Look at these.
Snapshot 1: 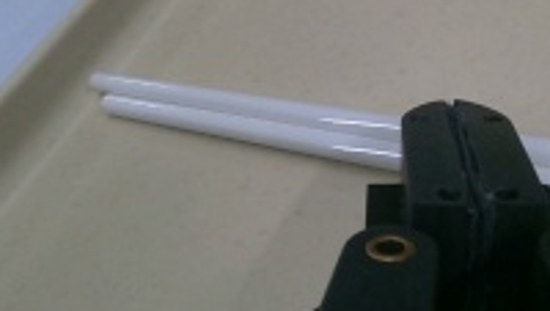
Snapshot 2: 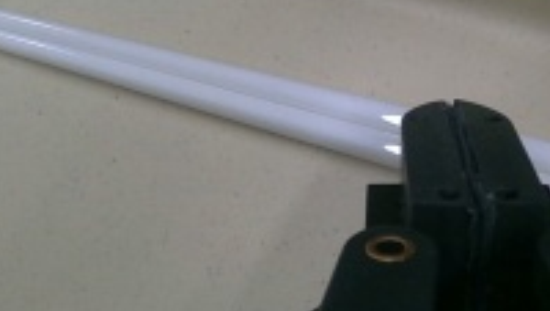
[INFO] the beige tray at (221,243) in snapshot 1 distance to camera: 115 millimeters
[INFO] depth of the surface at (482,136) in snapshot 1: 80 millimeters
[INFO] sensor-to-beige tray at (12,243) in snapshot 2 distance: 123 millimeters
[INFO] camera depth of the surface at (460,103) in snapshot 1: 89 millimeters
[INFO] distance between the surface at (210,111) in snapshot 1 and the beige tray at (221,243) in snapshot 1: 28 millimeters
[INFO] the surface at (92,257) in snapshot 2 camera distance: 119 millimeters
